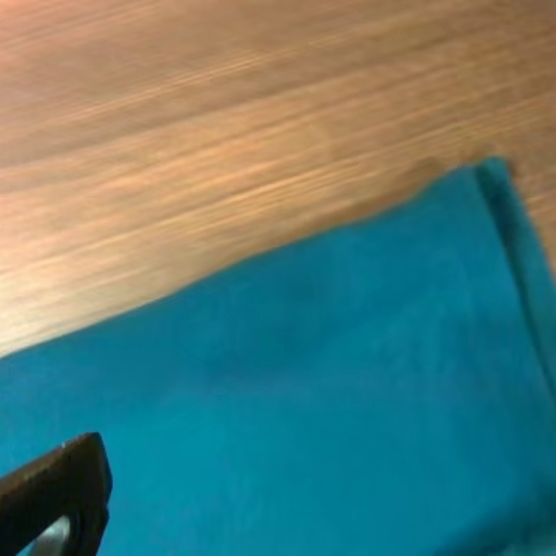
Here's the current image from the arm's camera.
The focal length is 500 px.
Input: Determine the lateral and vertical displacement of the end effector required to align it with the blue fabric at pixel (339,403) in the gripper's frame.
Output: left 0.7 centimetres; down 6.5 centimetres
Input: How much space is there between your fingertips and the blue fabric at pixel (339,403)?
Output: approx. 11.7 centimetres
